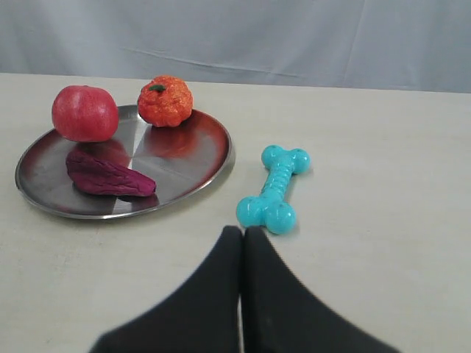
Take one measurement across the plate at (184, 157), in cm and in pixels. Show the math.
Physical span ~ 25.6 cm
Edges: (25, 197), (225, 128)
Span in the image = sqrt((225 - 25)**2 + (197 - 128)**2) = 212 px
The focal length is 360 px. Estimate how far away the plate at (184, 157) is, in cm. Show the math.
Distance from the camera = focal length * physical span / span in the image = 360 * 25.6 / 212 = 43.5 cm
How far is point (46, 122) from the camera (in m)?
0.575
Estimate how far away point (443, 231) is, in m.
0.367
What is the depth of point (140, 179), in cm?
41.1
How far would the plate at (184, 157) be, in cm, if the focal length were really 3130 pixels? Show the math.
Distance from the camera = focal length * physical span / span in the image = 3130 * 25.6 / 212 = 378.0 cm
